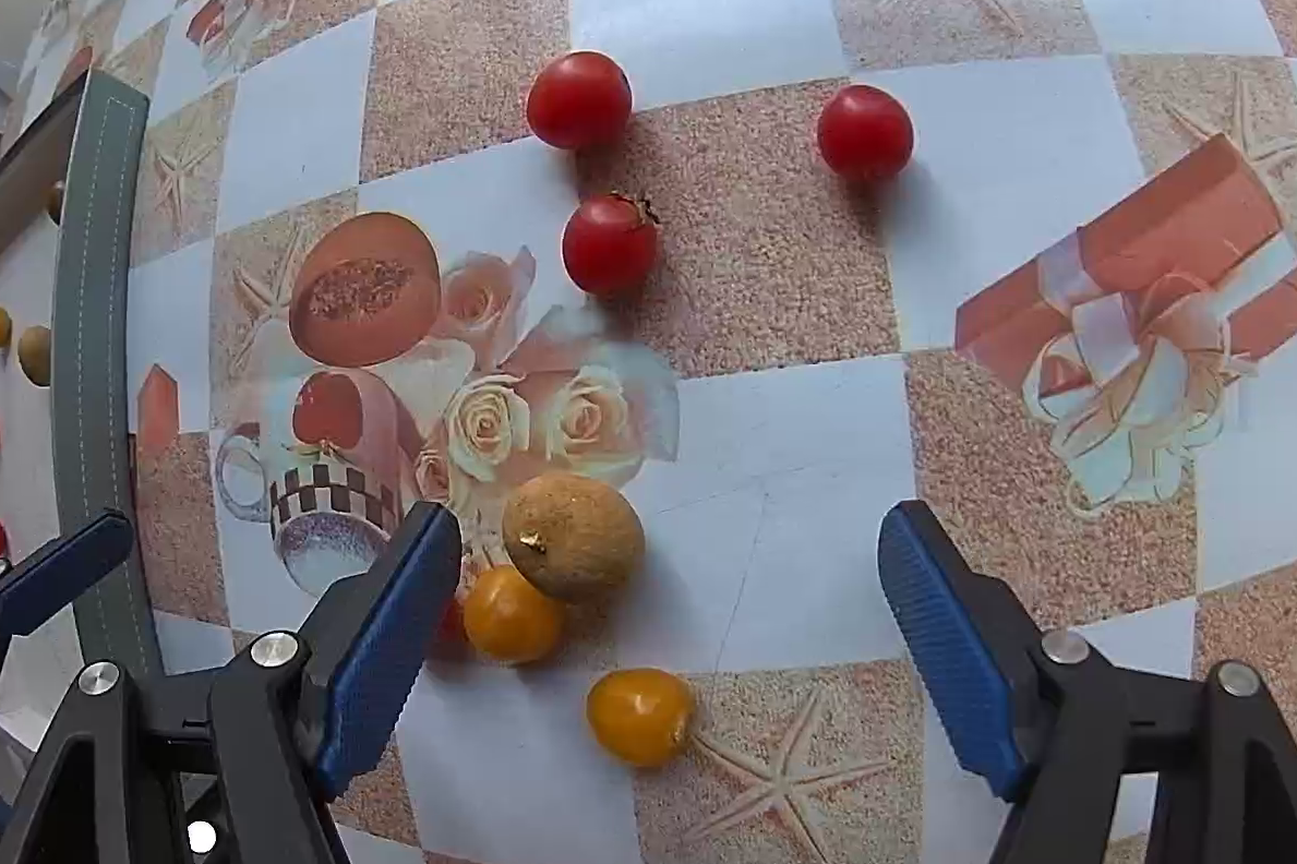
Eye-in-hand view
**Estimate the kiwi at (x=572, y=536)'s real width, not how big it looks in the image.**
About 2.6 cm.

**How far off is the yellow tomato at (x=638, y=712) from whoever took this picture?**
About 11.8 cm.

**what is distance between the yellow tomato at (x=638, y=712) and the kiwi at (x=572, y=536)**
About 4.0 cm.

